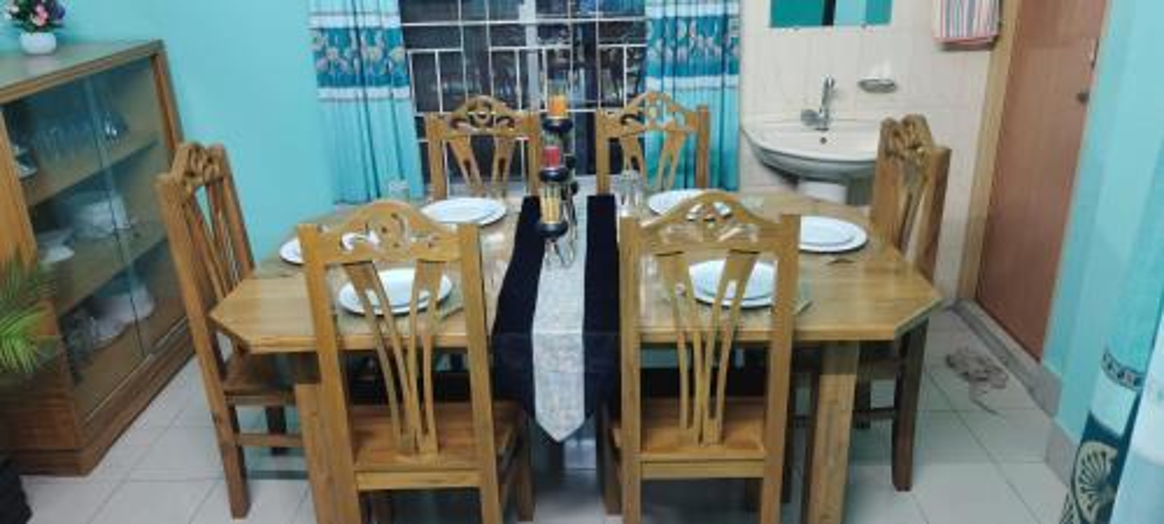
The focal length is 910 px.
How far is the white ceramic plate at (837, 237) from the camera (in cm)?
239.8
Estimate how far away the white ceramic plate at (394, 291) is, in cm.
212.1
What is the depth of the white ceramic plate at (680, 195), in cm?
270.0
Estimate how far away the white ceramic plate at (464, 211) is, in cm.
268.9
